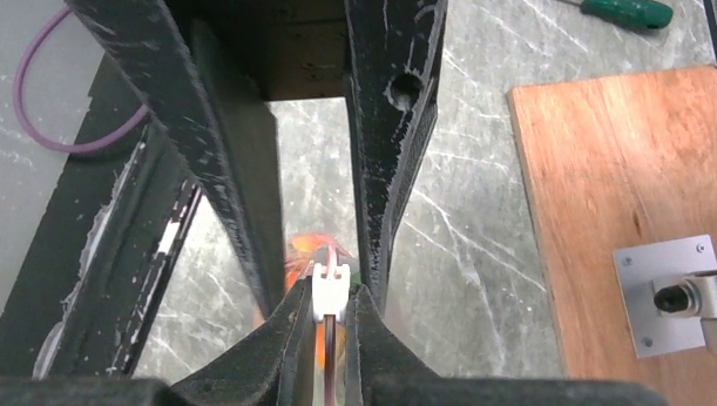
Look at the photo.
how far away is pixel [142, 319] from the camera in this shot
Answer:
444 mm.
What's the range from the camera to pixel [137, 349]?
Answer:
438 mm.
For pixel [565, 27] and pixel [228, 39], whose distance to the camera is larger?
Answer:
Pixel [565, 27].
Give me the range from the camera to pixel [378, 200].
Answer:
136 mm.
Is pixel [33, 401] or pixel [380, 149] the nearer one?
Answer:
Pixel [33, 401].
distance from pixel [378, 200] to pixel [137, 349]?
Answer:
384 mm.
